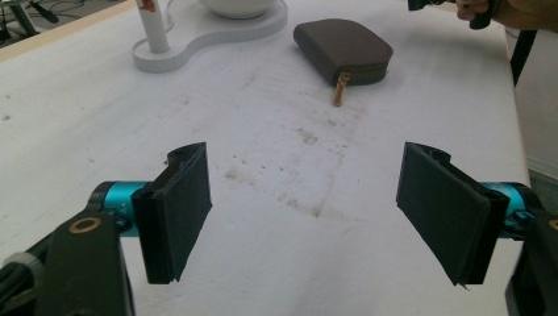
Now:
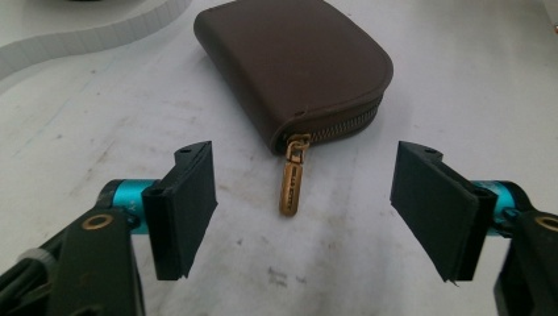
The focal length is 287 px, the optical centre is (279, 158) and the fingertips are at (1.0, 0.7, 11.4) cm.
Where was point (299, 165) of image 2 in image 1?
[343, 87]
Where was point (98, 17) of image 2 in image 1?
[243, 26]
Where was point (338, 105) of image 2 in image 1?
[364, 62]
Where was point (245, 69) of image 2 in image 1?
[320, 46]
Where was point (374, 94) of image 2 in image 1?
[382, 60]
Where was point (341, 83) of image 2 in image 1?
[366, 54]
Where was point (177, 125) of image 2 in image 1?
[284, 72]
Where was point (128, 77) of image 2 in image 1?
[258, 52]
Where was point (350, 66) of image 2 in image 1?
[371, 49]
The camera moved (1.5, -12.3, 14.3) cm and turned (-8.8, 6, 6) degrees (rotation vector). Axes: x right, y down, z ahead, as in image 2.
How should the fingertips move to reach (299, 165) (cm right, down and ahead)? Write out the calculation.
Same point in image 1: (343, 87)
Lens distortion: small
With the camera's turn undone = (343, 87) rotated by (8.8, -6, -6) degrees = (304, 35)
Parallax in y = 35 - 165 = -130 px
Pixels from centre = 35 - 158 = -123 px
Depth = (focal length · move down - pixels from centre · move ahead) / parallax = (287 · (-12.3) - (-123) · 14.3) / (-130) = (-3530.1 - (-1758.9)) / (-130) = -1771.2 / (-130) = 13.6 cm
Right of the camera = (x - centre x) · depth / focal length = (299 - 279) · 13.6 / 287 = 0.9 cm
Down from the camera = (y - centre y) · depth / focal length = (165 - 158) · 13.6 / 287 = 0.3 cm
Offset = (right, down, depth) - fingertips = (0.9, 0.3, 13.6) - (1.0, 0.7, 11.4) = (-0.1, -0.4, 2.2) cm
Between the fingers? no
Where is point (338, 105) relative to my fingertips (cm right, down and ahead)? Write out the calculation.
Same point in image 1: (364, 62)
Lens distortion: small
With the camera's turn undone = (364, 62) rotated by (8.8, -6, -6) degrees = (324, 6)
Parallax in y = 6 - 105 = -99 px
Pixels from centre = 6 - 158 = -152 px
Depth = (focal length · move down - pixels from centre · move ahead) / parallax = (287 · (-12.3) - (-152) · 14.3) / (-99) = (-3530.1 - (-2173.6)) / (-99) = -1356.5 / (-99) = 13.7 cm
Right of the camera = (x - centre x) · depth / focal length = (338 - 279) · 13.7 / 287 = 2.8 cm
Down from the camera = (y - centre y) · depth / focal length = (105 - 158) · 13.7 / 287 = -2.5 cm
Offset = (right, down, depth) - fingertips = (2.8, -2.5, 13.7) - (1.0, 0.7, 11.4) = (1.8, -3.2, 2.3) cm
Between the fingers? no
